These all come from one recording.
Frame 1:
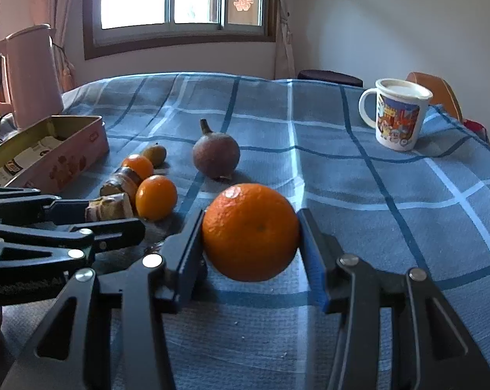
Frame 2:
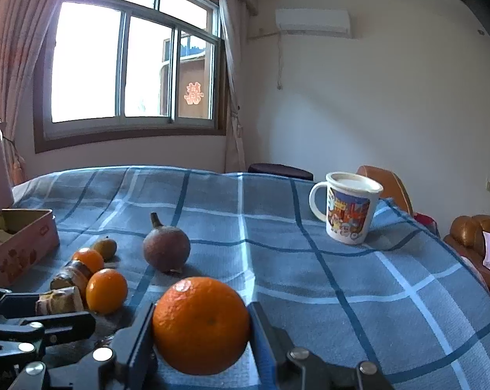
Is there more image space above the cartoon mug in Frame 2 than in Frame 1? yes
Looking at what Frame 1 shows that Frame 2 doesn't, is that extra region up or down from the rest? down
